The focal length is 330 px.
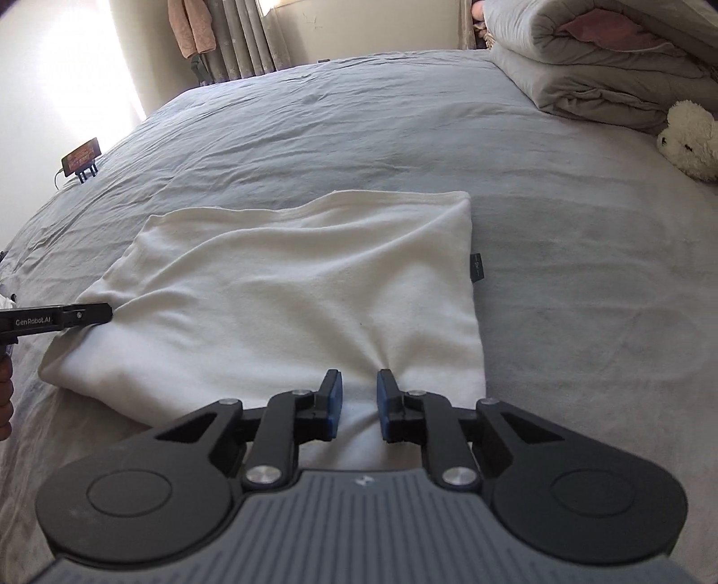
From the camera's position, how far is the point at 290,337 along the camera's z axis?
180 millimetres

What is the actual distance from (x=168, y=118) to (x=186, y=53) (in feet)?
4.126

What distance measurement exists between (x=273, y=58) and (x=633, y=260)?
8.140ft

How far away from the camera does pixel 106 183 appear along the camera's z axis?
1.955 feet

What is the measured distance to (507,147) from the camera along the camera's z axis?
1.105 feet

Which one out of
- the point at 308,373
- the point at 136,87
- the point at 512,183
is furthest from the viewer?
the point at 136,87

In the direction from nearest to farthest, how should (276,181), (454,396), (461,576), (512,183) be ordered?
(461,576), (454,396), (512,183), (276,181)

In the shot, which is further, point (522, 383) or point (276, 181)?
point (276, 181)

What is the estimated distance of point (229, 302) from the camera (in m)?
0.226

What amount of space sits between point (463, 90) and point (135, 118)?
7.150 feet

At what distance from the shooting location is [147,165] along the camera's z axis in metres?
0.577

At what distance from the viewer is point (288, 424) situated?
0.076m

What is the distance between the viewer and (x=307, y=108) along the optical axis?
57.8cm

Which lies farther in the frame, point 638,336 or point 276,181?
point 276,181

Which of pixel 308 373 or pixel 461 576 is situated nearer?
pixel 461 576

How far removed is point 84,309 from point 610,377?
14.64 inches

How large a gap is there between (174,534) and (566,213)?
1.031 ft

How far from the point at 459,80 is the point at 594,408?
28.44 inches

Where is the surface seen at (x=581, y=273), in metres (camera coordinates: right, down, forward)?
(0.157, -0.017, 0.202)

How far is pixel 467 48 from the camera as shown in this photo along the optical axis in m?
1.547

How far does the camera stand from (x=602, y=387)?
0.145m

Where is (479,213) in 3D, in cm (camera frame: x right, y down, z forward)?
(9.9, -7.1, 26.2)

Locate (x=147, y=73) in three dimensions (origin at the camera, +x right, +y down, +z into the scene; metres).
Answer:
(-1.496, -1.558, 1.558)
